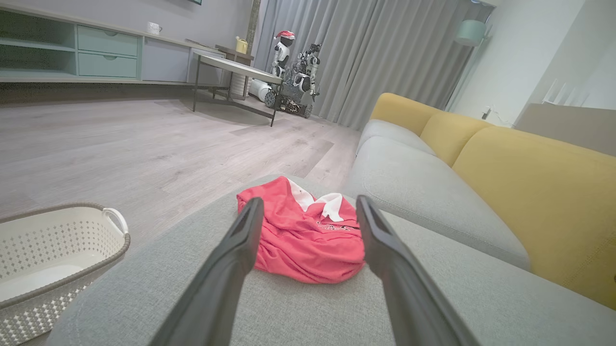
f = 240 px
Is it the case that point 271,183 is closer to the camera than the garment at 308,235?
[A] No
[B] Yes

A

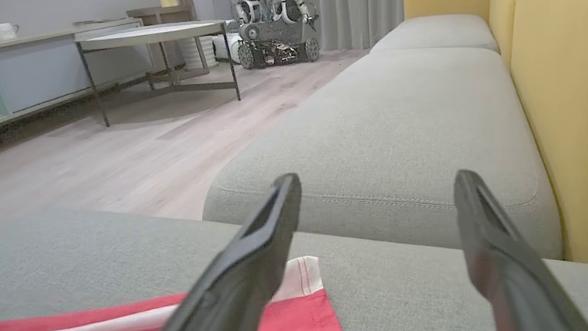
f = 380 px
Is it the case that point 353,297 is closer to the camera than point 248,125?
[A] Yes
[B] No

A

